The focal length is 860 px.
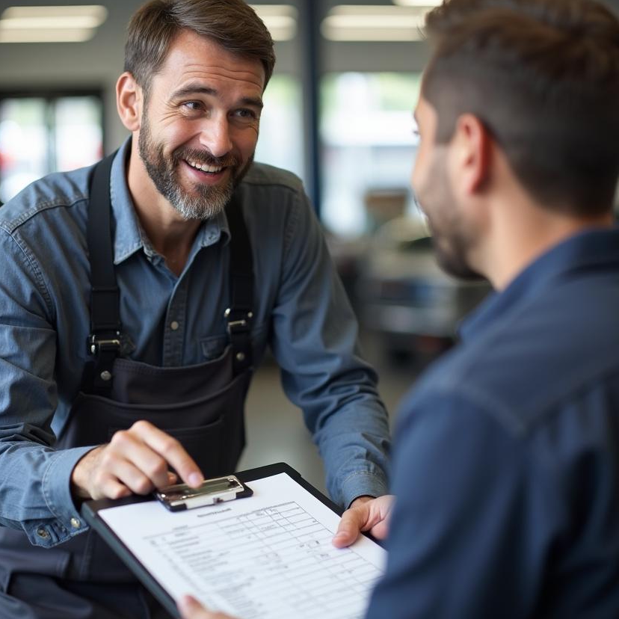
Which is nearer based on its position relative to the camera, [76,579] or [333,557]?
[333,557]

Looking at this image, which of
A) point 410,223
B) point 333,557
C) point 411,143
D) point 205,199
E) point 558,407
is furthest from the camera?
point 411,143

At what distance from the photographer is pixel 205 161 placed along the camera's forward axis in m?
1.71

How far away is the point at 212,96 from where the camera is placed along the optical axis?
5.50 feet

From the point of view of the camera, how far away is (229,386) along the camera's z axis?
5.93 feet

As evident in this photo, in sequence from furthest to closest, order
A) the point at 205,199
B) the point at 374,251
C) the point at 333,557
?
1. the point at 374,251
2. the point at 205,199
3. the point at 333,557

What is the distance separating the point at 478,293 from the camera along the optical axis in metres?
6.20

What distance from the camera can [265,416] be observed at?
589 centimetres

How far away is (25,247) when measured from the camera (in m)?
1.60

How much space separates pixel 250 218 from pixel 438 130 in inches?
38.6

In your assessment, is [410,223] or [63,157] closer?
[410,223]

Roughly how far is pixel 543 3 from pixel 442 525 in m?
0.57

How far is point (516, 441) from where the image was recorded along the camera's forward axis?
746 mm

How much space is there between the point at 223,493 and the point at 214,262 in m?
0.68

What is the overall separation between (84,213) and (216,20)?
18.1 inches

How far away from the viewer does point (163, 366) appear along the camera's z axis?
1758 mm

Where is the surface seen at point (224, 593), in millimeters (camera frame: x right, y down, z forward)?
(-103, 346, 1051)

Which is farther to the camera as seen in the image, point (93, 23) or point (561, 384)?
point (93, 23)

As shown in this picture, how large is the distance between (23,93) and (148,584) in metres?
13.1

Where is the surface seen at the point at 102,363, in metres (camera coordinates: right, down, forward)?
(-0.39, 0.10, 1.65)

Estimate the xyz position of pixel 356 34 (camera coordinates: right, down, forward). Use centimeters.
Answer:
(60, -352, 1101)

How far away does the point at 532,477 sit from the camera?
0.74m

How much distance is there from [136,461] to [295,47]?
10.8 meters
